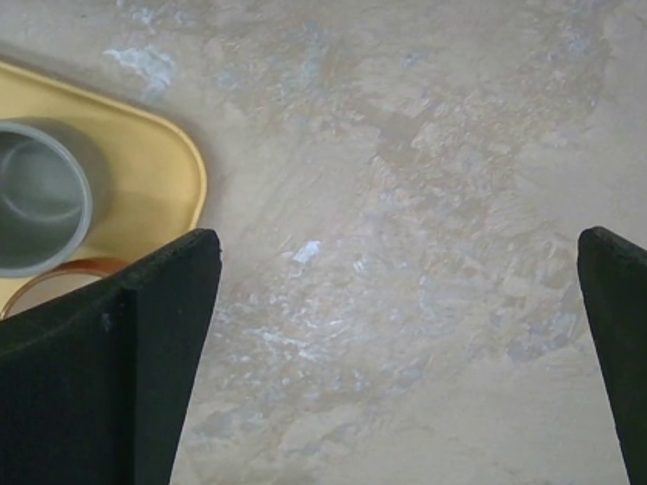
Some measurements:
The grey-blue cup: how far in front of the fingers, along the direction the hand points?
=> 89 mm
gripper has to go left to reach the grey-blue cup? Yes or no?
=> yes
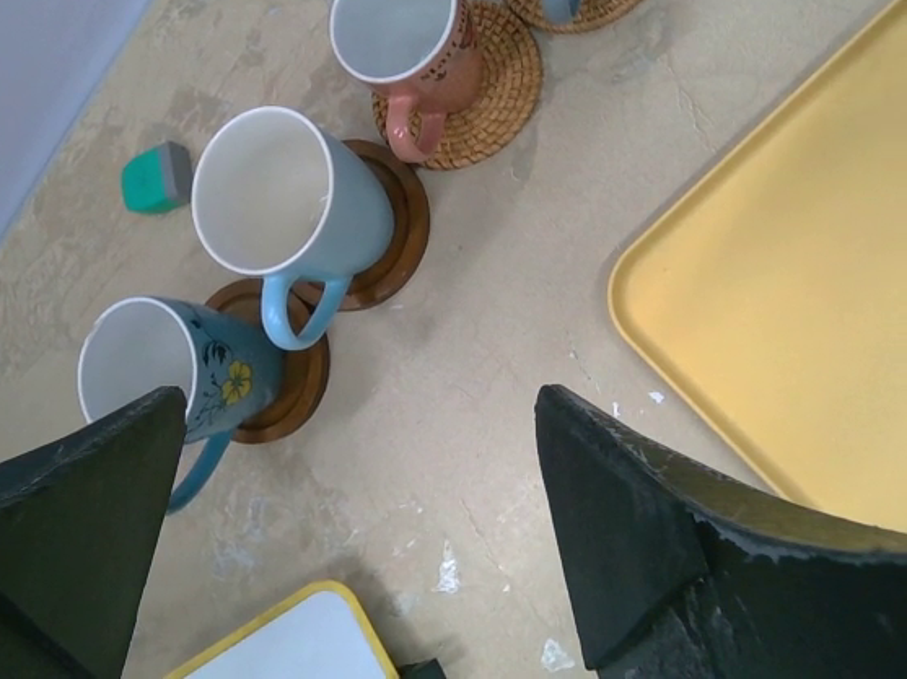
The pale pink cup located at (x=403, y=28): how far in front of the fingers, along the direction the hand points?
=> 261 mm
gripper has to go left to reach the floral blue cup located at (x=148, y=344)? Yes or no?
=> yes
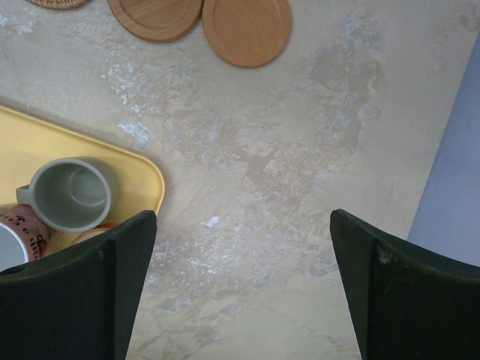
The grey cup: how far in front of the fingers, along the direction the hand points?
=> 95 mm
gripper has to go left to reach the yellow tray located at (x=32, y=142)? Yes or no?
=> yes
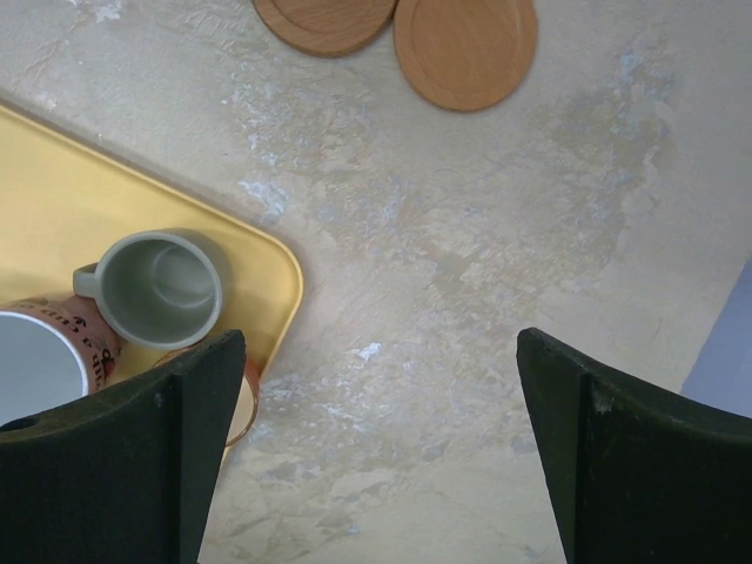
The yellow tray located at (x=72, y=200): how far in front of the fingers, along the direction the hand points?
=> 137 mm
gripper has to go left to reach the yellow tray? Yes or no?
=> yes
